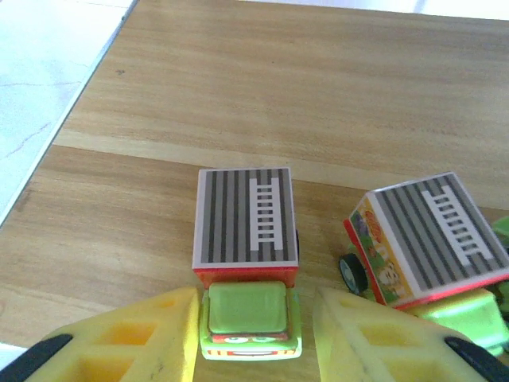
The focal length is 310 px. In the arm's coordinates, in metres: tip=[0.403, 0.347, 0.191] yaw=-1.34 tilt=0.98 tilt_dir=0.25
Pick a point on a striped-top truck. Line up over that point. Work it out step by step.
Striped-top truck: at (426, 256)
Where the gripper would land: (257, 302)
Gap right in the image ≈ 0.042 m
Gap up in the image ≈ 0.007 m
Image right, in the arm's axes = (cos(yaw), sin(yaw)) = (cos(-1.34), sin(-1.34)) = (0.229, -0.973)
Image up, in the arm's axes = (-sin(yaw), cos(yaw)) = (0.973, 0.229)
Move = gap right * image right + gap up * image up = 0.042 * (0.229, -0.973) + 0.007 * (0.973, 0.229) = (0.016, -0.039) m
Target = tip + move = (0.403, 0.347) + (0.016, -0.039) = (0.419, 0.308) m
Distance to move = sqrt(0.016^2 + (-0.039)^2) = 0.042 m
Lined up before moving (within 0.02 m)? 0.042 >= 0.02, so no
